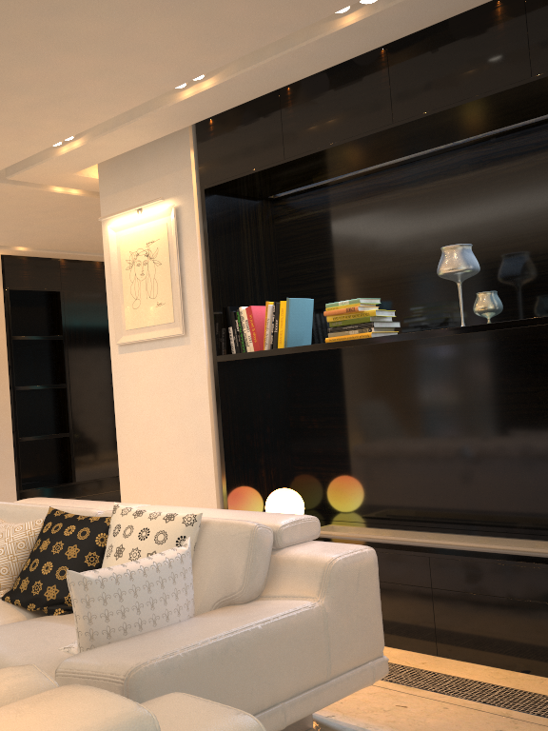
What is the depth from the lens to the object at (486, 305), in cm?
370.2
